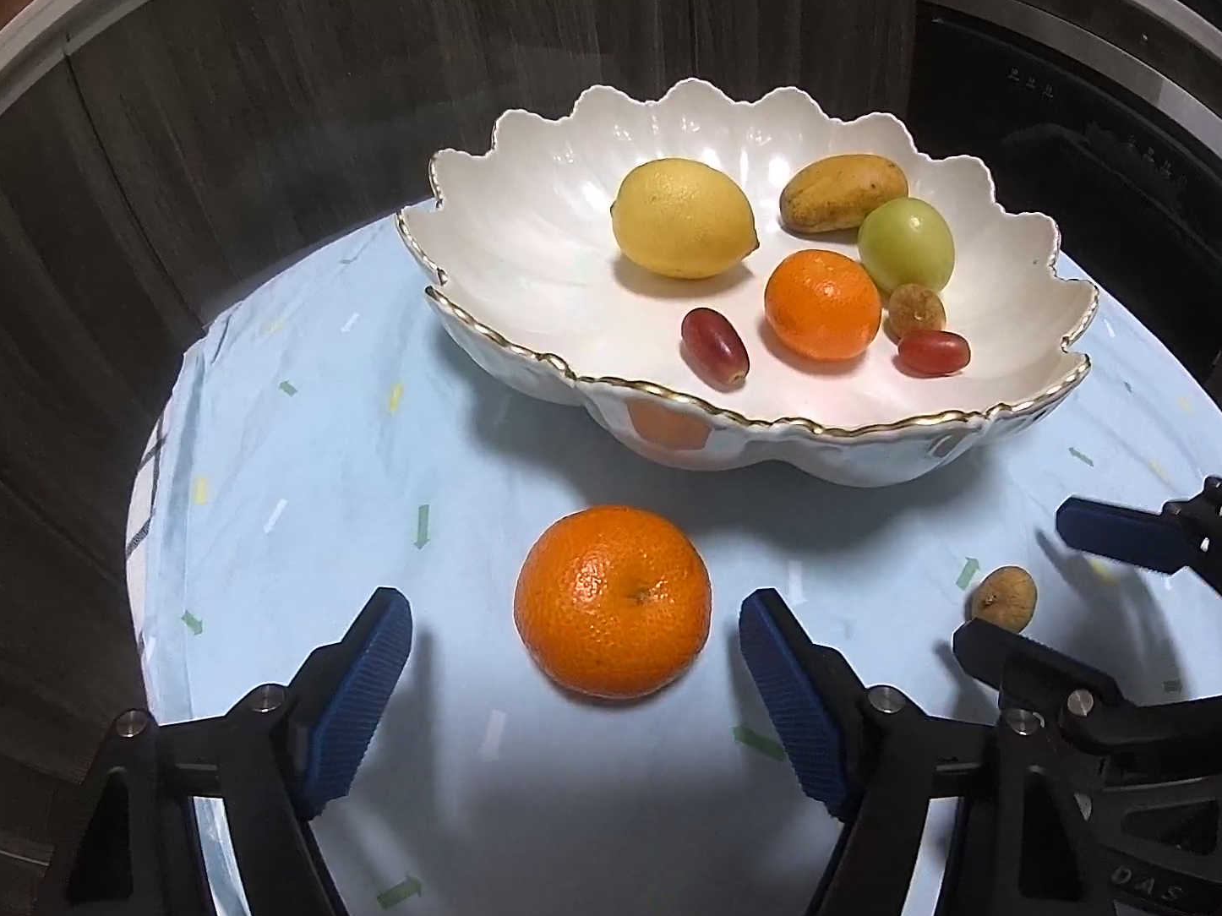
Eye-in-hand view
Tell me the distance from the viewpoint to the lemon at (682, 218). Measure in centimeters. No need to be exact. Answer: 19 cm
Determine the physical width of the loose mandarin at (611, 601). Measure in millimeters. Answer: 46 mm
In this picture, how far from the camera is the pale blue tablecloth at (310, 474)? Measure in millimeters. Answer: 181 mm
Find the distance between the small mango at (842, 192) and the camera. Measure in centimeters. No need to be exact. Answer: 21 cm
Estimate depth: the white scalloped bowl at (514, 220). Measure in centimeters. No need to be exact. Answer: 22 cm
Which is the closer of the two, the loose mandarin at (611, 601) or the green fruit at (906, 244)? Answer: The loose mandarin
